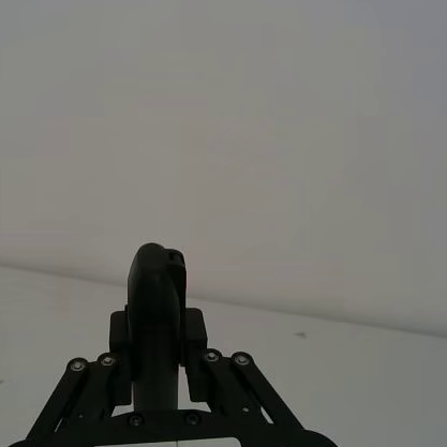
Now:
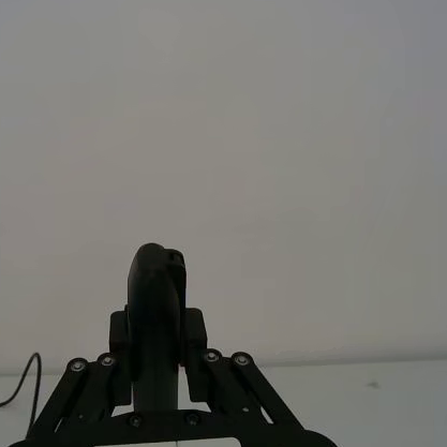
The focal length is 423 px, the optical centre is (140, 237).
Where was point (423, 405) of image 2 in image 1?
[342, 360]
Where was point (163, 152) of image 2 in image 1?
[157, 35]
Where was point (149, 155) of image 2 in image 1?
[140, 35]
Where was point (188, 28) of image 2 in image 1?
out of view
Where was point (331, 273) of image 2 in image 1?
[289, 220]
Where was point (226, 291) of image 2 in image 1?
[178, 212]
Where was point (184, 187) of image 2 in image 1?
[169, 83]
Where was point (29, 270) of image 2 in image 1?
out of view
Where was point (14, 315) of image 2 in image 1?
out of view
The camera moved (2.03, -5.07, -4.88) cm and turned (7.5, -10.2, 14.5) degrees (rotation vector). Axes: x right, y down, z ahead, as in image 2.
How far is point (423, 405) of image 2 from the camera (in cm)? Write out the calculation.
Same point in image 1: (342, 360)
Lens distortion: too large to triangulate
Depth by eye ≈ 37.7 cm
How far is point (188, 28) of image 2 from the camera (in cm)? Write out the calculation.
Same point in image 1: out of view, so can't triangulate
Depth by eye ≈ 39.7 cm
